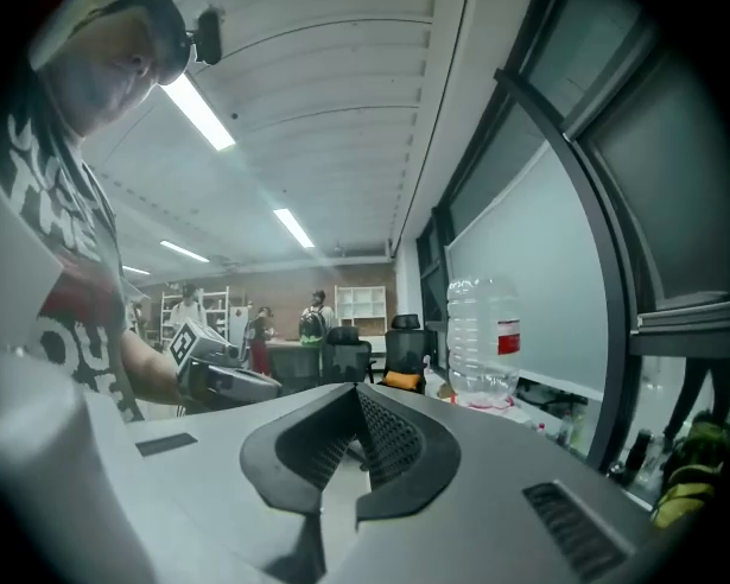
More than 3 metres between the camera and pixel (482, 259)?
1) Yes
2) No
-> 2
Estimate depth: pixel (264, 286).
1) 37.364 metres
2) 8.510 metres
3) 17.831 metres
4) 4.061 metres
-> 4
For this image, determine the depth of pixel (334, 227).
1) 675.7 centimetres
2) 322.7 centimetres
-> 2
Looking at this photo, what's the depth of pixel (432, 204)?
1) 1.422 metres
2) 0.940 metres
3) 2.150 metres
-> 3
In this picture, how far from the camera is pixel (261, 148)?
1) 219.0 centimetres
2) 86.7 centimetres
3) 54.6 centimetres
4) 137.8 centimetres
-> 4
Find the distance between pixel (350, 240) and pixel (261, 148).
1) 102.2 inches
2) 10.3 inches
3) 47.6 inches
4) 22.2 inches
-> 1
